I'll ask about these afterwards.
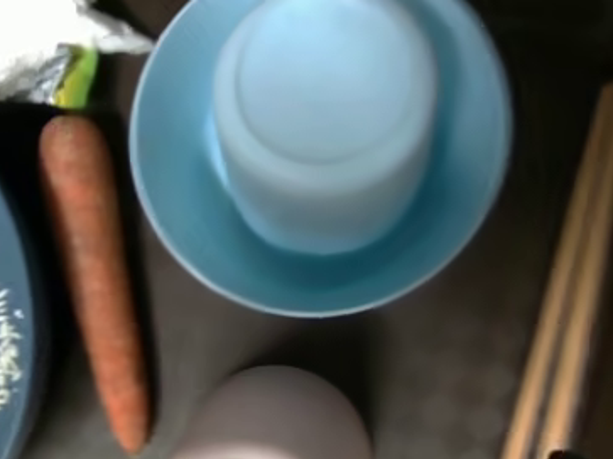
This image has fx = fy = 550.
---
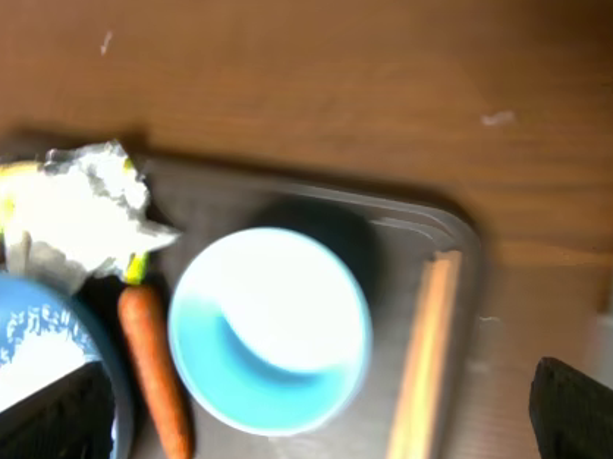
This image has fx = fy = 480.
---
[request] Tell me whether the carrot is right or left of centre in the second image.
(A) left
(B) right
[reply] (A)
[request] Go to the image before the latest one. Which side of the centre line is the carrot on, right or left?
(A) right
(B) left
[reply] (B)
